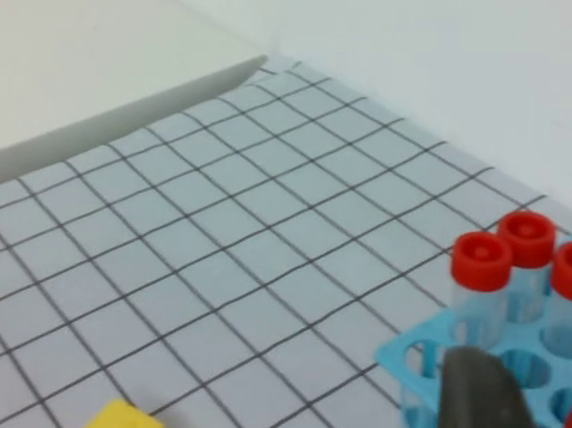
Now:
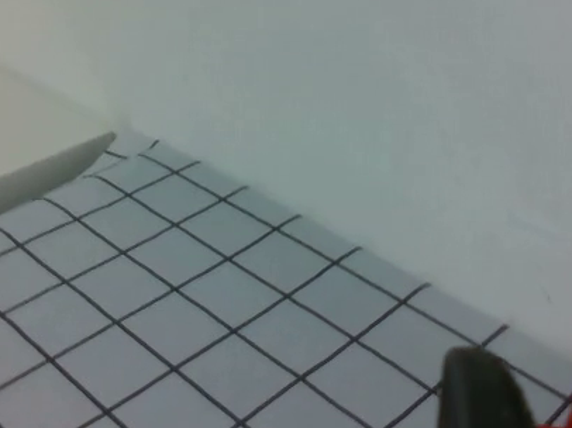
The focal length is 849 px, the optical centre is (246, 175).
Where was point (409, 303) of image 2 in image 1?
[476, 178]
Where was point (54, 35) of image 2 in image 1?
out of view
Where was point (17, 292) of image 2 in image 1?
[206, 156]
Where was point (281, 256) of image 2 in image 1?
[387, 144]
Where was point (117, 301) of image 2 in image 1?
[272, 166]
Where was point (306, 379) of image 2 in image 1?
[399, 218]
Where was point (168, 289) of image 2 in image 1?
[307, 160]
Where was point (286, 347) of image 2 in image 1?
[387, 199]
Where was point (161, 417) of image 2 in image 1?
[302, 233]
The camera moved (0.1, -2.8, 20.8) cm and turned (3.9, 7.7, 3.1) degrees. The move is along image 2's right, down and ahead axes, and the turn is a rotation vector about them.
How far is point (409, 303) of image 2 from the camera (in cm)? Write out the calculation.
Match in image 1: (476, 178)
Lens distortion: small
Without the rotation = (476, 178) rotated by (-3.9, -7.7, -3.1) degrees = (359, 226)
Parallax in y = 226 − 303 = -77 px
Pixels from centre = 226 − 175 = 51 px
Depth = (focal length × move down − pixels from centre × move ahead) ÷ parallax = (849 × (-2.8) − 51 × 20.8) ÷ (-77) = (-2377.2 − 1060.8) ÷ (-77) = -3438 ÷ (-77) = 44.6 cm
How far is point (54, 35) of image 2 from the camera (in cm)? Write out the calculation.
Match in image 1: out of view, so can't triangulate
Depth by eye ≈ 65.3 cm
